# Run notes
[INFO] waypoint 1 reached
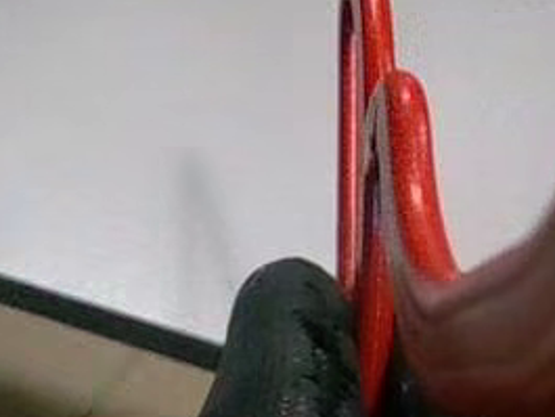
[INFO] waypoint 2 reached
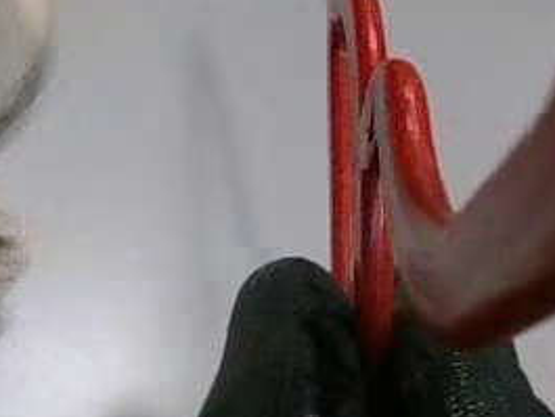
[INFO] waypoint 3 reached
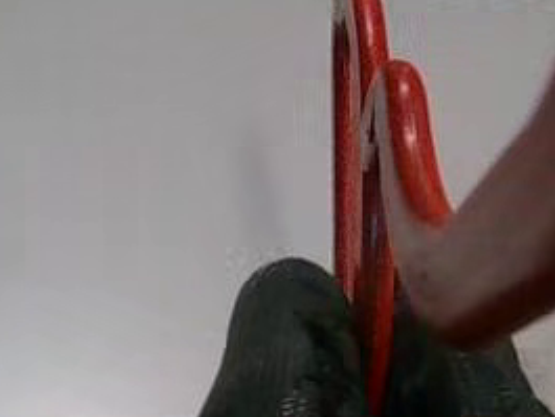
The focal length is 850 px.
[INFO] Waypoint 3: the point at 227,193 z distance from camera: 37.4 cm
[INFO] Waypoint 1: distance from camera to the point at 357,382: 7.1 cm
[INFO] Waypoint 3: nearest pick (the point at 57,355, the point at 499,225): the point at 499,225
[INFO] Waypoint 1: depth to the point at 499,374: 6.2 cm
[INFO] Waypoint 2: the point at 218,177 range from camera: 30.6 cm
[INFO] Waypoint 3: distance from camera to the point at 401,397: 7.0 cm
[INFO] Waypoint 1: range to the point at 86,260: 32.7 cm
